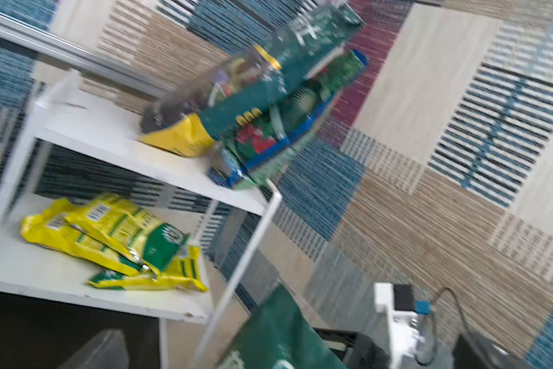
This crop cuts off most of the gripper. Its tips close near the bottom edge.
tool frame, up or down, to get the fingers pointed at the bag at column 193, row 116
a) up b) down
b) down
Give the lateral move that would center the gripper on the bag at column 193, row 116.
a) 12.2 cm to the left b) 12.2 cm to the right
a) 12.2 cm to the left
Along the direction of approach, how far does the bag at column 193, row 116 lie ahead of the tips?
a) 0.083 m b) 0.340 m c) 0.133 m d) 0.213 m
b) 0.340 m
